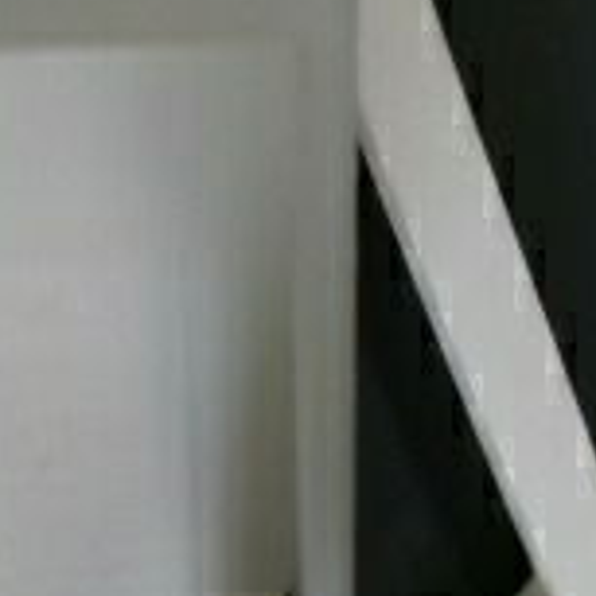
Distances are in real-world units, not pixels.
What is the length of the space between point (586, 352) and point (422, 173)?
0.074 metres

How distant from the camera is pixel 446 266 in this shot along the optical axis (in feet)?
0.511

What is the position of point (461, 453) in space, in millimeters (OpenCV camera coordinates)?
(51, 27, 192)

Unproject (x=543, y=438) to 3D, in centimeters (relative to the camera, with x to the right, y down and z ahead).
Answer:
(6.4, 2.1, 16.4)

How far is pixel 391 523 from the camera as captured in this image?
0.193 m

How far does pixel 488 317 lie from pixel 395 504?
5.1 cm

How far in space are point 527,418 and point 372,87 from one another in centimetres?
6.4

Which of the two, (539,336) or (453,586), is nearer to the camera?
(539,336)

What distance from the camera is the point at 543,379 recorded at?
6.37 inches

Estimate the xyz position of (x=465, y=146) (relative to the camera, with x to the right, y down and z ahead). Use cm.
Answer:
(4.0, -2.1, 15.2)

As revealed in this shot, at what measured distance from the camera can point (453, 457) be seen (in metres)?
0.192

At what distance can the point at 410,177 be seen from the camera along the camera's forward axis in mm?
152

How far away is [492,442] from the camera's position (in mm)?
163

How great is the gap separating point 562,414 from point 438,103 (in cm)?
5.8

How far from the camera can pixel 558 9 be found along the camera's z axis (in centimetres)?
17.6

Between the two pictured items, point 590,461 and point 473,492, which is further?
point 473,492

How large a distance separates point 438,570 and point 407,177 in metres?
0.081

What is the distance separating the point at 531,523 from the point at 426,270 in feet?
0.165

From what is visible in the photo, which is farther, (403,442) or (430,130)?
(403,442)

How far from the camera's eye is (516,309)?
15.8 cm

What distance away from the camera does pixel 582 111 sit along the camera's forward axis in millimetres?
181
